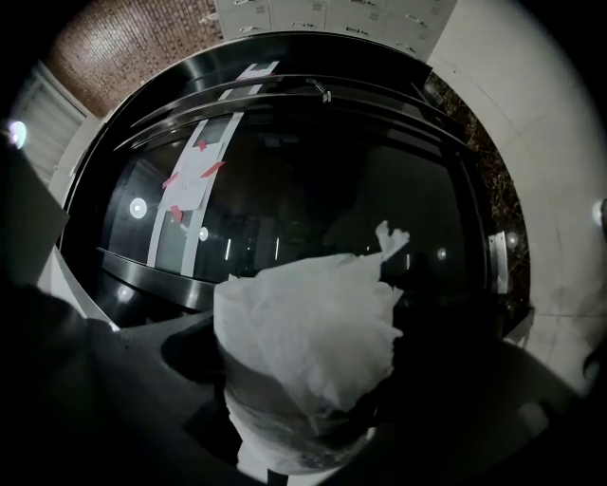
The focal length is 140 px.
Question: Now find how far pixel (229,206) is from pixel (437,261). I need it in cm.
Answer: Just about 67.5 centimeters.

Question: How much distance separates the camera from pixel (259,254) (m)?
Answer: 0.375 meters, roughly.

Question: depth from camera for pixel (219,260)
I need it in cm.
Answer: The camera is 37.3 centimeters from pixel (219,260).

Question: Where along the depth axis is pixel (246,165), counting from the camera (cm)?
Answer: Close to 43.2 centimeters.

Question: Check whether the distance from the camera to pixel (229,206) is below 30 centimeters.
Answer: no

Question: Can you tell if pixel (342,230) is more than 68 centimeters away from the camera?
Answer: no

